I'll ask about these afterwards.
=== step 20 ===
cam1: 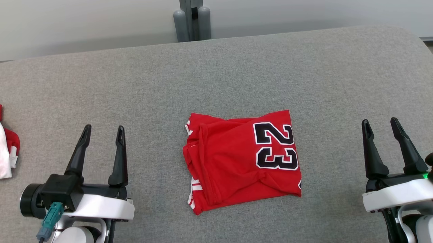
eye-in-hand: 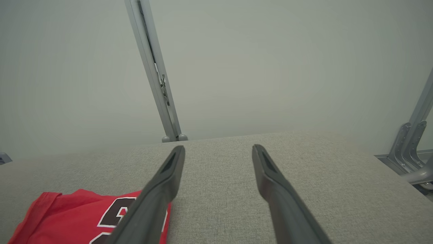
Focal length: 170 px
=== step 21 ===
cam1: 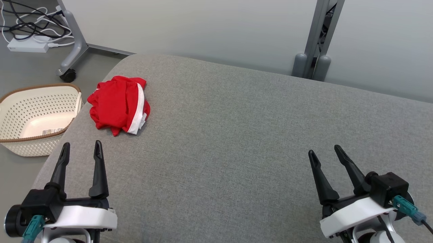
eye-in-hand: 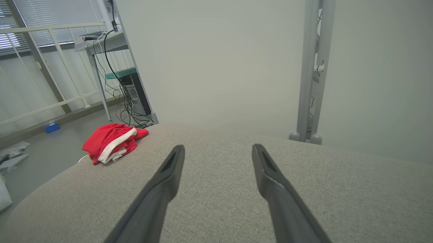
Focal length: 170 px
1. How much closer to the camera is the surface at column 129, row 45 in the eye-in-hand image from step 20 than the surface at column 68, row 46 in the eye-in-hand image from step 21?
1.495 meters
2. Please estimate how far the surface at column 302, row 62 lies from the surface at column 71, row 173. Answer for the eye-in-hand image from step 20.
0.754 meters
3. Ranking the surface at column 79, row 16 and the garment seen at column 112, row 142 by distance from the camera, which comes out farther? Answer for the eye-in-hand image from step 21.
the surface at column 79, row 16
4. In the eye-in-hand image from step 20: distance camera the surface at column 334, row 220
0.216 meters
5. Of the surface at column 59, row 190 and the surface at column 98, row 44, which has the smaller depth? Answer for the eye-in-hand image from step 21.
the surface at column 59, row 190
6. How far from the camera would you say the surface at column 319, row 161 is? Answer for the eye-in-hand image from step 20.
0.326 meters
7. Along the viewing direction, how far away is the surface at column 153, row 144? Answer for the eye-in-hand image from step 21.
0.475 meters
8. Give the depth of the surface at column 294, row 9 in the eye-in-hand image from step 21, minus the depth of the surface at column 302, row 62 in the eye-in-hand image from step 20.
-0.097 meters
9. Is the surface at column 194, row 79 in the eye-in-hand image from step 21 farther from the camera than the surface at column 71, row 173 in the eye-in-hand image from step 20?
yes
